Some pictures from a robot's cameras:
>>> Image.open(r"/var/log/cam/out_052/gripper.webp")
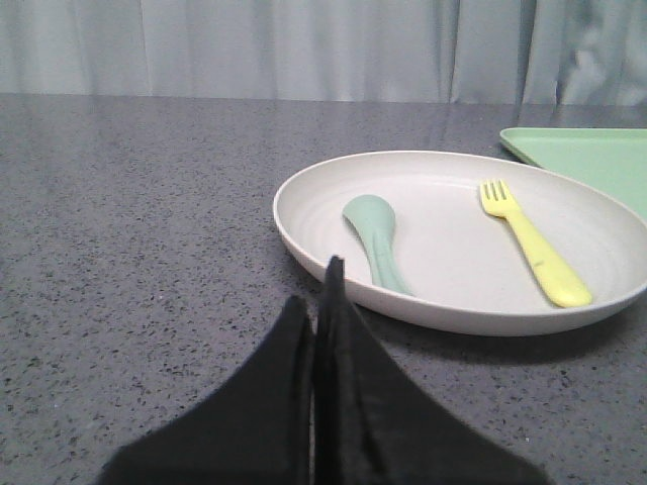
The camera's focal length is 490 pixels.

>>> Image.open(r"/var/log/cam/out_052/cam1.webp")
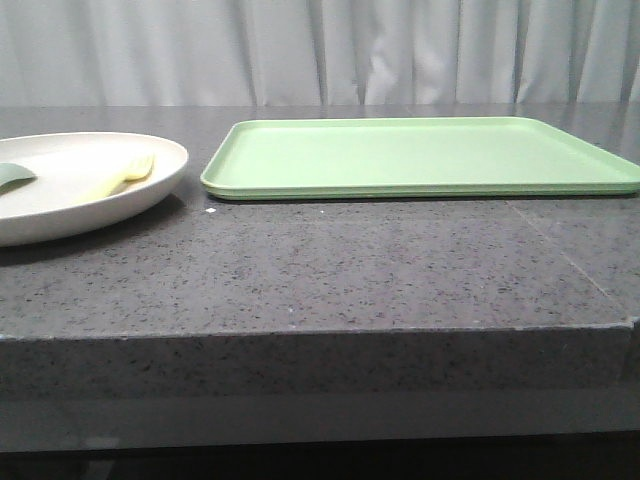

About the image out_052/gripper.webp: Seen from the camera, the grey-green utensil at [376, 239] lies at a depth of 0.311 meters.
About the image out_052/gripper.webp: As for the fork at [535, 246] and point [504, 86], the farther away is point [504, 86].
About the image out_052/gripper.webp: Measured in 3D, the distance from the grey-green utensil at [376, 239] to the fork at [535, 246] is 0.098 meters.
